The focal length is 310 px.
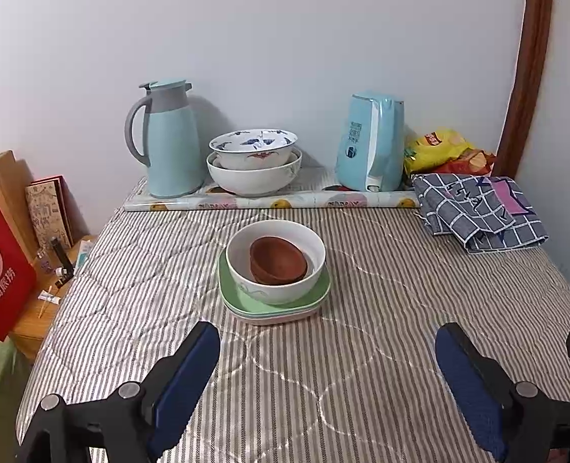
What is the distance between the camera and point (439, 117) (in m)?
0.680

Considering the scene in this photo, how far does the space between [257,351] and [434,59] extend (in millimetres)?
716

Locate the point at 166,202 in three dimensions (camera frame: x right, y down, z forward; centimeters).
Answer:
(-23.8, -5.9, 58.7)

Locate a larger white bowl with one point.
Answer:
[254,180]

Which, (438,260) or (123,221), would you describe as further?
(123,221)

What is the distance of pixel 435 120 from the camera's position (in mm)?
683

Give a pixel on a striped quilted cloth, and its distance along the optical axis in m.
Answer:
(358,372), 0.318 m

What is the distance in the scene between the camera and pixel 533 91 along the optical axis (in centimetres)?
55.4

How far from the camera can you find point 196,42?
576mm

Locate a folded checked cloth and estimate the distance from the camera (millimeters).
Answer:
(479, 210), 521 millimeters

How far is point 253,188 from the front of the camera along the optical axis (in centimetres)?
57.4

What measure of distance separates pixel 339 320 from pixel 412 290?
0.126 metres

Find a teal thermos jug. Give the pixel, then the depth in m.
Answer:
(169, 140), 0.569 m

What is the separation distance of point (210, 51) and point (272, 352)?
610 millimetres

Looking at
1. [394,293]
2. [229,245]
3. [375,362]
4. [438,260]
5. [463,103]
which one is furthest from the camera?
[463,103]

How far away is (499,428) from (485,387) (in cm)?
1.5

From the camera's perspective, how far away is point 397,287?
1.395ft

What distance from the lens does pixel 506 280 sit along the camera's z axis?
421 mm

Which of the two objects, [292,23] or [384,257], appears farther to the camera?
[292,23]

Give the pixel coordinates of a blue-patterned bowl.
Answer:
(252, 147)

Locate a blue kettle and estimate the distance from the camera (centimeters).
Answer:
[373, 145], 55.9 centimeters

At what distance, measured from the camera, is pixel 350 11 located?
54.3cm

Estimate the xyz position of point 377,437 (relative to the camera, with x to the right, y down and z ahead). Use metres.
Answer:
(0.088, 0.210, 0.255)
